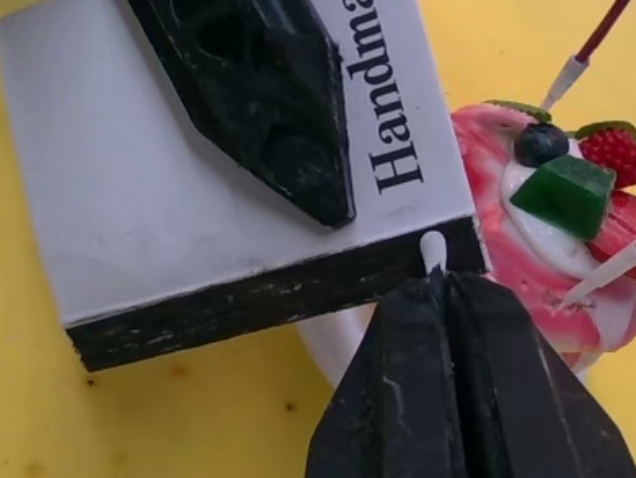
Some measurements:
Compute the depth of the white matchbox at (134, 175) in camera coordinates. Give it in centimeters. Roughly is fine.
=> ~13 cm
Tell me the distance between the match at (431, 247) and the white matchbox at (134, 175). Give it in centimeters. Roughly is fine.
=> ~6 cm
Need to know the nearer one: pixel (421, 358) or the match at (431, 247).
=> pixel (421, 358)
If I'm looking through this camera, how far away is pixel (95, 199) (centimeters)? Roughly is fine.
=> ~13 cm
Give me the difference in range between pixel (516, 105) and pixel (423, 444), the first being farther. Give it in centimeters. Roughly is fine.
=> ~12 cm
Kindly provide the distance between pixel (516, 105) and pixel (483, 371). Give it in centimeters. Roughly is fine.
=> ~13 cm
